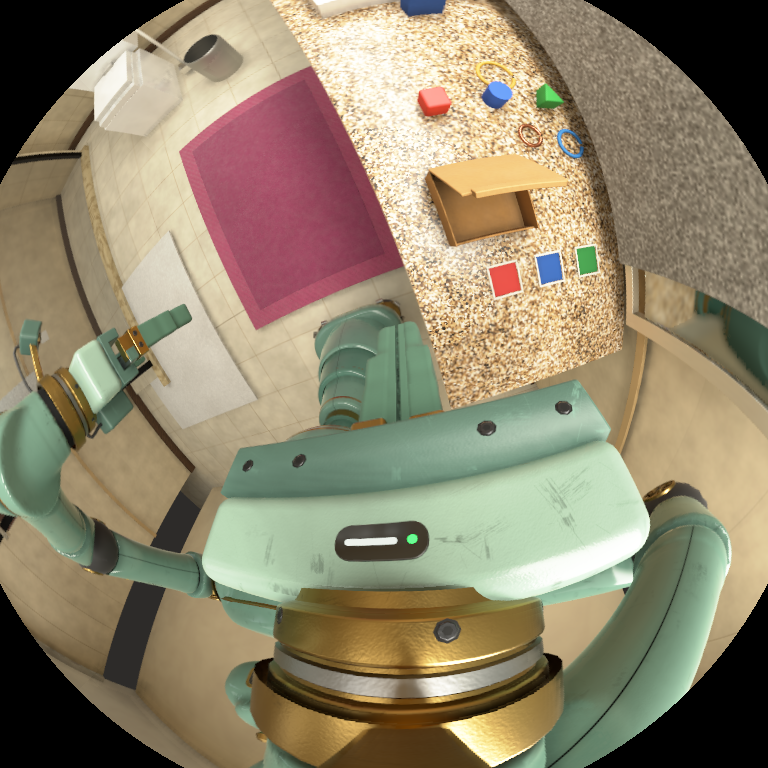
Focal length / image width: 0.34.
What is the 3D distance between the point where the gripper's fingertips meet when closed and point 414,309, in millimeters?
1345

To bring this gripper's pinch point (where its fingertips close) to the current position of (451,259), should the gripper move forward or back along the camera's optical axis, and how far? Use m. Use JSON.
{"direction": "forward", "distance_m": 0.327}

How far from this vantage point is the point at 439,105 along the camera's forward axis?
270 millimetres

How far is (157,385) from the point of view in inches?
67.69

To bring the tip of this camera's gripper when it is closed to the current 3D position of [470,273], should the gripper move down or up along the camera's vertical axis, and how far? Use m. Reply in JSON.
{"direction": "up", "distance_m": 0.204}

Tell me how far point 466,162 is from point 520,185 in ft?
0.493

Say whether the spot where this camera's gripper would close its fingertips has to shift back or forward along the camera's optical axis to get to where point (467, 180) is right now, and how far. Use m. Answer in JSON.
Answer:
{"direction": "forward", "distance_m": 0.127}

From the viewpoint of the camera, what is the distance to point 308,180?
102.4cm

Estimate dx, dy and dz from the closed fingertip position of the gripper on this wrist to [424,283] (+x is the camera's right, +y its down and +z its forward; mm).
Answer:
(73, -181, 356)

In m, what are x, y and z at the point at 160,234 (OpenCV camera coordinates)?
(-1.539, -1.029, 1.110)

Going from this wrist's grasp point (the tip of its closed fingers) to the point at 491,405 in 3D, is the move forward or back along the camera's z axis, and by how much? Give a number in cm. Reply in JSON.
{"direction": "back", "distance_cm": 8.8}

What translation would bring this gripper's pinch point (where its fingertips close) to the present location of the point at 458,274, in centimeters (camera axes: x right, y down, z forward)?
(14.4, -20.0, 34.2)

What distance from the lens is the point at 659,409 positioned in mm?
447

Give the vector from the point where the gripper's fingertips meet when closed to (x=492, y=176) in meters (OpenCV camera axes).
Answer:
(0.146, -0.272, 0.118)

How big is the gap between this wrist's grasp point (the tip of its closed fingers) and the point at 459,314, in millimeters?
435

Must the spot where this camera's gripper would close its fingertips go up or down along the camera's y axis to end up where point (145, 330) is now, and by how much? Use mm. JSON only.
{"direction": "up", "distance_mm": 19}

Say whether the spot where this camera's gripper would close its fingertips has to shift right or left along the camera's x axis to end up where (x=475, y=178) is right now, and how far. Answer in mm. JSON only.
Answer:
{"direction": "right", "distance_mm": 121}

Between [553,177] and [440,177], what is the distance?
0.171 m

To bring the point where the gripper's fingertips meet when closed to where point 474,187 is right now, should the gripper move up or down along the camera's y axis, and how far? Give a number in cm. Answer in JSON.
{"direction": "up", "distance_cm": 23.4}

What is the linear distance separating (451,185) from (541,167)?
0.170 m
